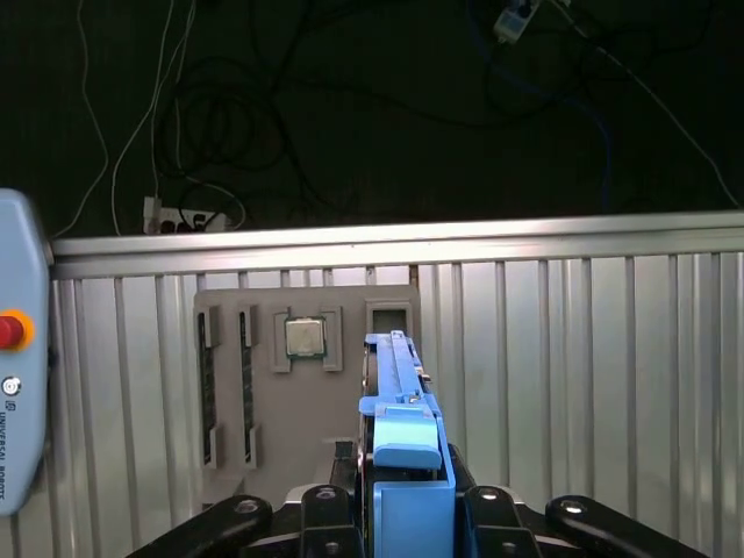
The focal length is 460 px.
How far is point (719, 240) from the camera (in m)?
0.420
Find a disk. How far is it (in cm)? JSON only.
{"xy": [395, 384], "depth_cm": 17.0}
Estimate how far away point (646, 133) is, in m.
1.249
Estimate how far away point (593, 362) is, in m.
0.428
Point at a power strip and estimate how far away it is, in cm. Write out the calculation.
Position in the image: (180, 216)
Edges: (143, 215), (226, 215)
Size in the image = 226 - 143 = 83 px
Actual size ≈ 21.6 cm
Distance = focal length * actual size / size in the image = 460 * 21.6 / 83 = 119.7 cm
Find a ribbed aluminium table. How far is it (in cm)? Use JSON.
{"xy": [581, 384], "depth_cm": 42.9}
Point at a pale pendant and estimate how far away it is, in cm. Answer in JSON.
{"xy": [18, 349], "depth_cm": 40.3}
